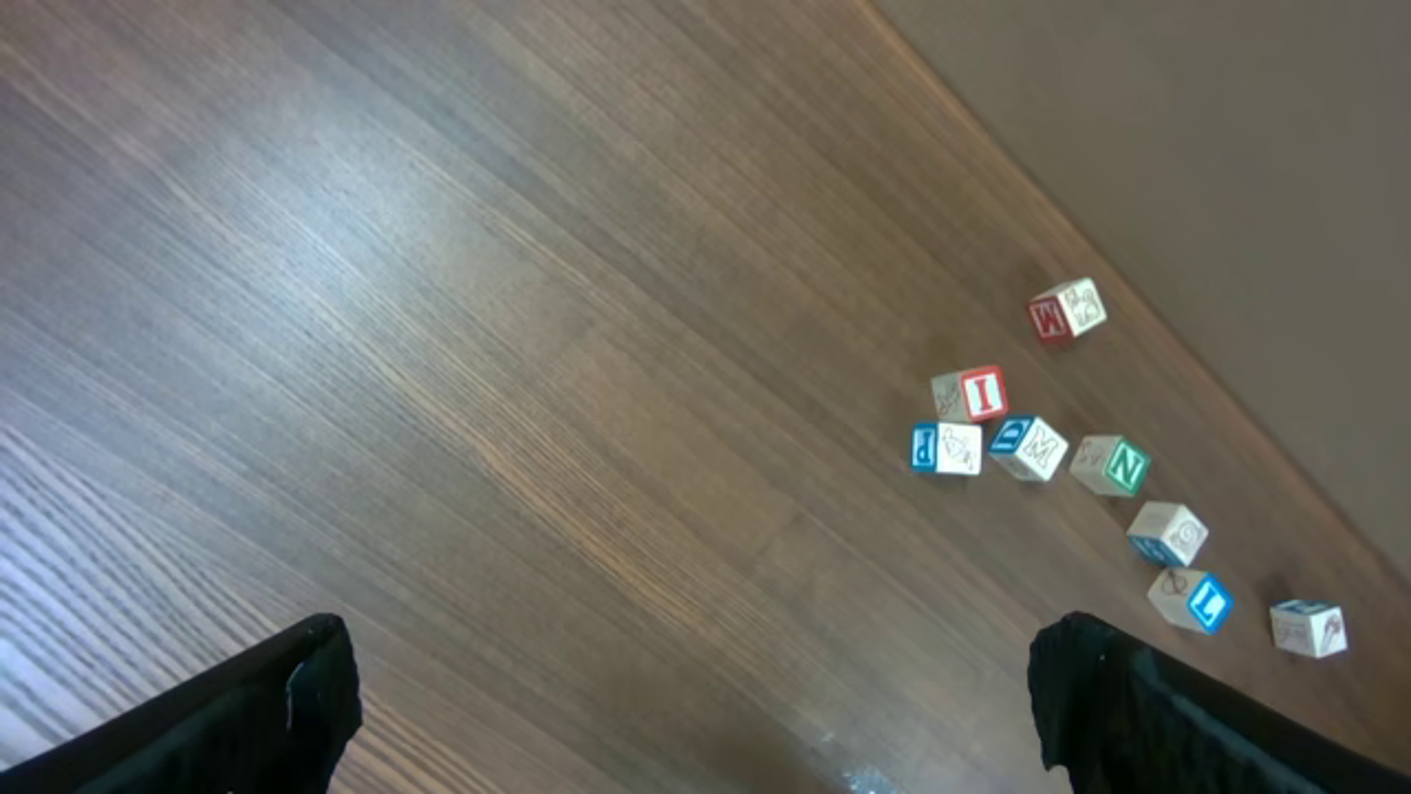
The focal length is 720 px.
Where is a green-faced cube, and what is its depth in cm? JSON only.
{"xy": [1110, 466], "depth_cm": 46.1}
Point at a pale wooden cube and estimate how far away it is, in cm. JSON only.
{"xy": [1310, 629], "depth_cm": 49.7}
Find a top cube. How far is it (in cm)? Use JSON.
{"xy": [1065, 309], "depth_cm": 45.9}
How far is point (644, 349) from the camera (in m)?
0.415
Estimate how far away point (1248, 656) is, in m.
0.518
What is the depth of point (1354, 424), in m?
0.488
